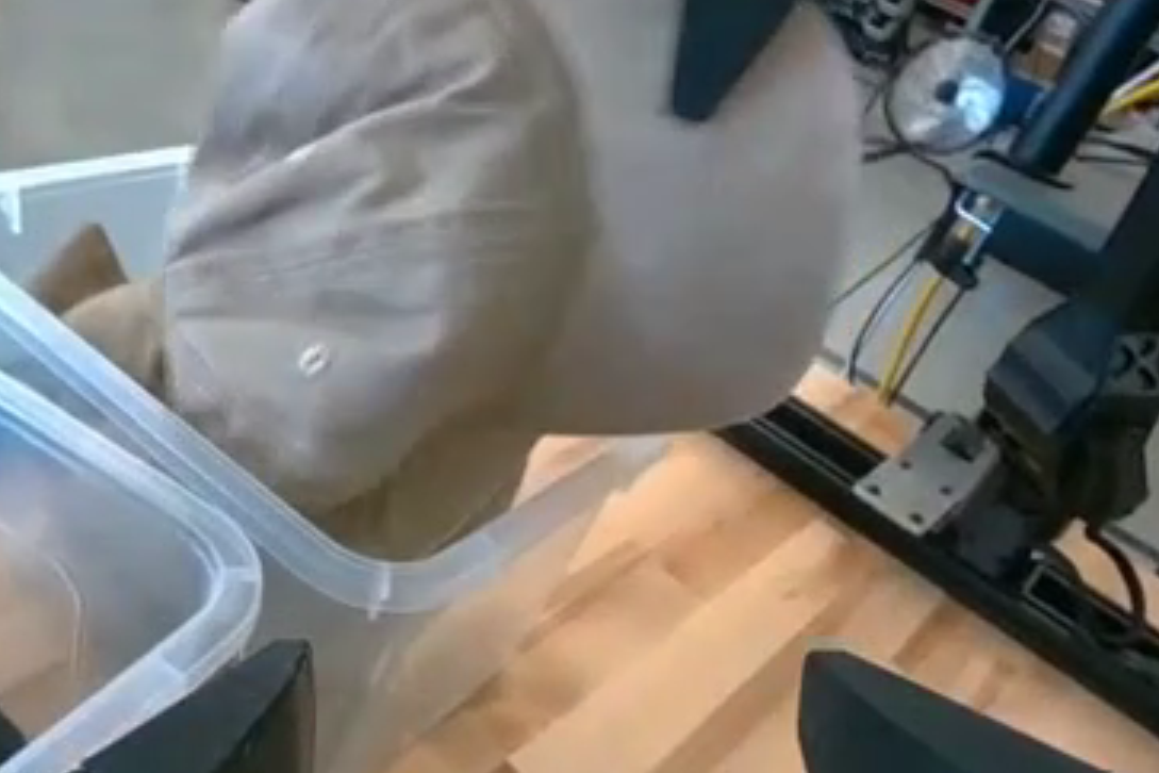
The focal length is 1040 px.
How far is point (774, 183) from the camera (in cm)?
30.1
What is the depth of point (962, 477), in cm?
61.2
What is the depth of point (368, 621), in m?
0.321
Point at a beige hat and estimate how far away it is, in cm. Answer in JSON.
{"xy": [403, 247], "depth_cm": 30.1}
